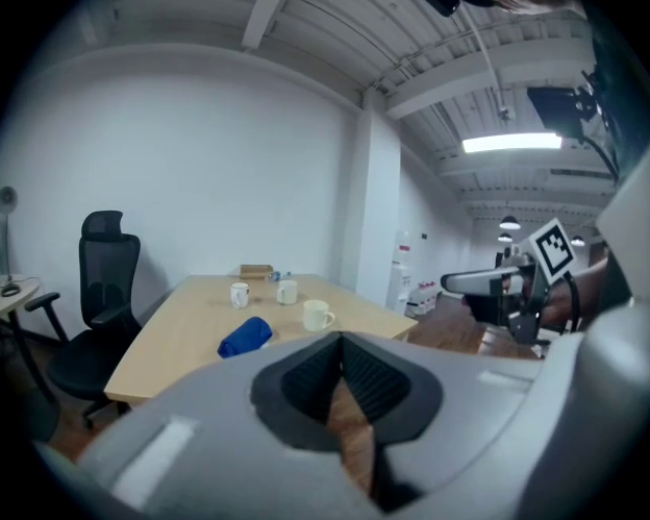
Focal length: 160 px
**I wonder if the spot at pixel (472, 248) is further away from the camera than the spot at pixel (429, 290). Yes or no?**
yes

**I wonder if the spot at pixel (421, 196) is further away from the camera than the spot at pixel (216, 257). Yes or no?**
yes

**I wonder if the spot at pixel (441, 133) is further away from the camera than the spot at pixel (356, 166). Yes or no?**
yes

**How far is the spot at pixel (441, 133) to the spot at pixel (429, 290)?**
2.56 m

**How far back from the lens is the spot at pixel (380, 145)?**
1.31 m

